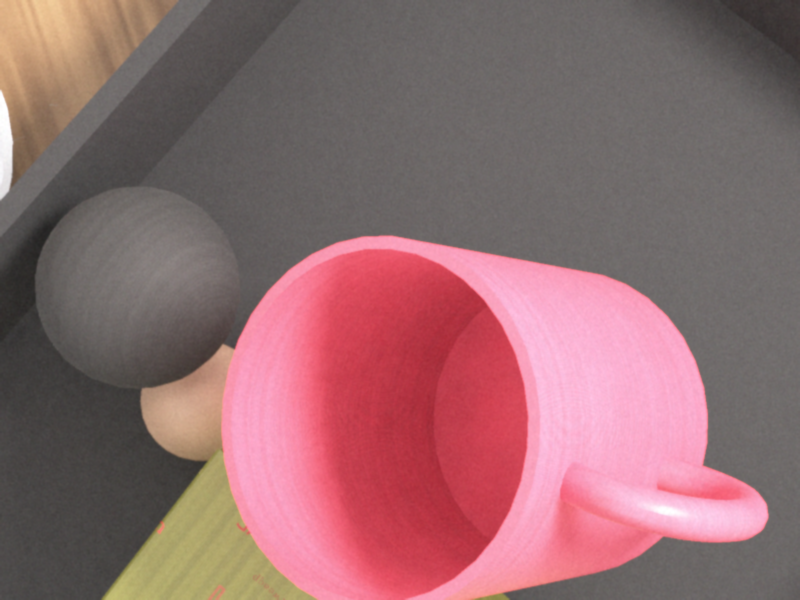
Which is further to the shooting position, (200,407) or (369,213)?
(369,213)

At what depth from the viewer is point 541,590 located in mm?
518

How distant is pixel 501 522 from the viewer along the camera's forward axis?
0.465 meters

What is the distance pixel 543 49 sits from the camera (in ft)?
1.810

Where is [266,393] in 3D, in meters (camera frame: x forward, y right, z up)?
(0.404, -0.035, -0.025)

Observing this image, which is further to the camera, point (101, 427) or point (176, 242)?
point (101, 427)

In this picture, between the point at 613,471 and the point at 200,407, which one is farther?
the point at 200,407

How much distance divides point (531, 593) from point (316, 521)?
0.444 ft

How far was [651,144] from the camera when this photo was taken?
545 mm

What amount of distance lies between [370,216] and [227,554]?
150 mm

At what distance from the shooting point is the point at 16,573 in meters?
0.520

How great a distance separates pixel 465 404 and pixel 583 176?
0.369 feet

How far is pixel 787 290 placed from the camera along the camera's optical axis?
536 mm

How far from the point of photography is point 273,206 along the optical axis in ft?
1.777

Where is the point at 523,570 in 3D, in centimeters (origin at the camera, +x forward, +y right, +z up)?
(37.5, 3.0, -6.6)

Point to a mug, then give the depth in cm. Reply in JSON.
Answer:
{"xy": [435, 426], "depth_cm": 47.9}

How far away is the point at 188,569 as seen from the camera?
441 millimetres

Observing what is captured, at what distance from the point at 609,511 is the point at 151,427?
0.646ft
